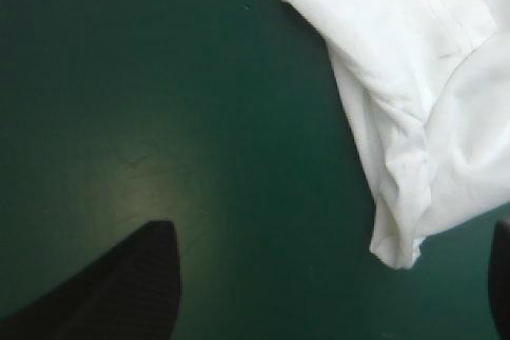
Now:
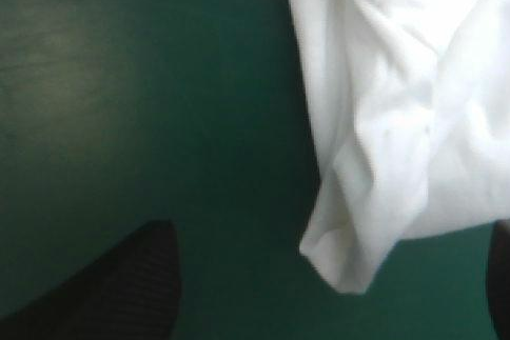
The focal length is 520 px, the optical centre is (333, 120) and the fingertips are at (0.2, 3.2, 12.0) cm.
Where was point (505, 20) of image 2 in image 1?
[459, 99]
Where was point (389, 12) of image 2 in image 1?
[393, 104]
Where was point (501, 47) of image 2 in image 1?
[461, 114]
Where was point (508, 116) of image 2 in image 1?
[473, 150]
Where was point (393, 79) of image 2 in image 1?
[401, 137]
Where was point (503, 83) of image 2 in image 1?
[467, 133]
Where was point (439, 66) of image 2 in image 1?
[426, 128]
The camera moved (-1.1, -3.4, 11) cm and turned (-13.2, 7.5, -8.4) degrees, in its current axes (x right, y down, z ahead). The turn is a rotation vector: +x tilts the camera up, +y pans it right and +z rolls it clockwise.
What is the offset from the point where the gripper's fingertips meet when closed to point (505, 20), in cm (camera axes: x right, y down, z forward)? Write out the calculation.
Same point in image 1: (459, 99)
Lens distortion: small
With the camera's turn undone = (459, 99) rotated by (13.2, -7.5, 8.4) degrees = (402, -8)
Shift in x = 402 - 505 = -103 px
Pixels from centre = 402 - 333 = 69 px
Depth = (focal length * move right - pixels from centre * move ahead) / shift = (520 * (-1.1) - 69 * 11) / (-103) = (-572 - 759) / (-103) = -1331 / (-103) = 12.9 cm
Right of the camera = (x - centre x) * depth / focal length = (505 - 333) * 12.9 / 520 = 4.3 cm
Down from the camera = (y - centre y) * depth / focal length = (20 - 120) * 12.9 / 520 = -2.5 cm
Offset = (right, down, depth) - fingertips = (4.3, -2.5, 12.9) - (0.2, 3.2, 12.0) = (4.1, -5.7, 0.9) cm
If I closed now, would that point be between the fingertips? no
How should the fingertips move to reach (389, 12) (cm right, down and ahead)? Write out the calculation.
Same point in image 1: (393, 104)
Lens distortion: small
With the camera's turn undone = (393, 104) rotated by (13.2, -7.5, 8.4) degrees = (336, -14)
Shift in x = 336 - 389 = -53 px
Pixels from centre = 336 - 333 = 3 px
Depth = (focal length * move right - pixels from centre * move ahead) / shift = (520 * (-1.1) - 3 * 11) / (-53) = (-572 - 33) / (-53) = -605 / (-53) = 11.4 cm
Right of the camera = (x - centre x) * depth / focal length = (389 - 333) * 11.4 / 520 = 1.2 cm
Down from the camera = (y - centre y) * depth / focal length = (12 - 120) * 11.4 / 520 = -2.4 cm
Offset = (right, down, depth) - fingertips = (1.2, -2.4, 11.4) - (0.2, 3.2, 12.0) = (1.0, -5.6, -0.6) cm
If I closed now, would that point be between the fingertips? no
